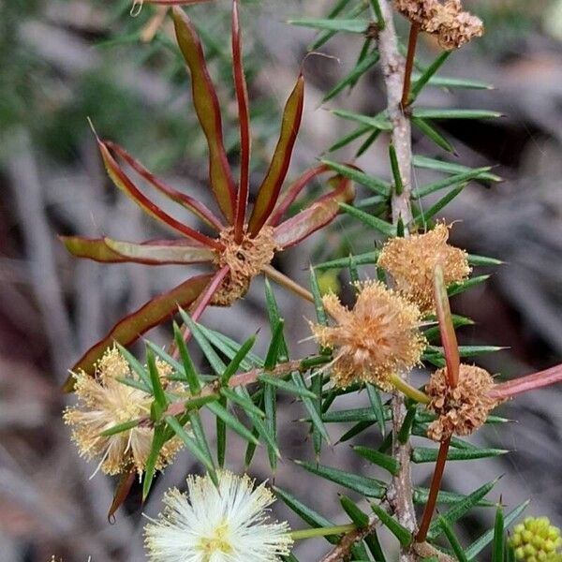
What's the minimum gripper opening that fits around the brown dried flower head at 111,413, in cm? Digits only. 1.3
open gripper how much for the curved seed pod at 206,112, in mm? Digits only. 3
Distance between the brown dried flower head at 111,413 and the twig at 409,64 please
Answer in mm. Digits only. 59
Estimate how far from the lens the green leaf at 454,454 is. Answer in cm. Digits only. 15.2
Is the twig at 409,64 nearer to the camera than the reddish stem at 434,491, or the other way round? reddish stem
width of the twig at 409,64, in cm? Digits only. 0.1
